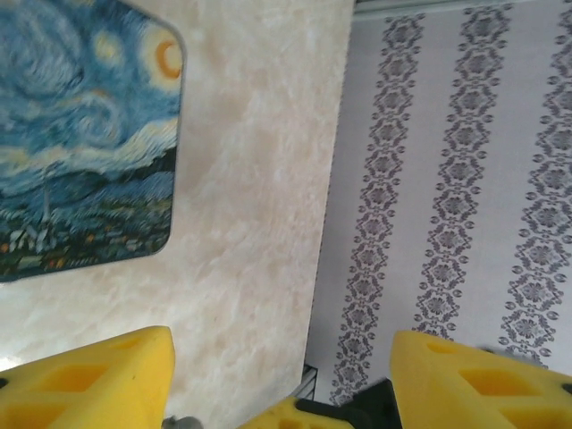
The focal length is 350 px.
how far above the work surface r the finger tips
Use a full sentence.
The tool tip's height over the work surface is 195 millimetres.

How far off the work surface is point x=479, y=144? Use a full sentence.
Measured up from the work surface, point x=479, y=144 is at 226 millimetres.

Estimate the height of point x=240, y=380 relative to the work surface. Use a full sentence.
Measured up from the work surface, point x=240, y=380 is at 0 millimetres.

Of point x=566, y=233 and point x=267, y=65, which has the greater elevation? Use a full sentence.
Of point x=566, y=233 and point x=267, y=65, point x=566, y=233 is higher.

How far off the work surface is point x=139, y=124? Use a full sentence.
Measured up from the work surface, point x=139, y=124 is at 75 millimetres.

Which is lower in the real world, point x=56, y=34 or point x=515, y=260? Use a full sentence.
The one that's lower is point x=56, y=34.

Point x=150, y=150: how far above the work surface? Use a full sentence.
Relative to the work surface, the height of point x=150, y=150 is 75 millimetres.

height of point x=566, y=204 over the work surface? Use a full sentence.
Measured up from the work surface, point x=566, y=204 is at 356 millimetres.

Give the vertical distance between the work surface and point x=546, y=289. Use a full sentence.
Measured up from the work surface, point x=546, y=289 is at 352 millimetres.

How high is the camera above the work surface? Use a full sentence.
The lens's height over the work surface is 234 millimetres.

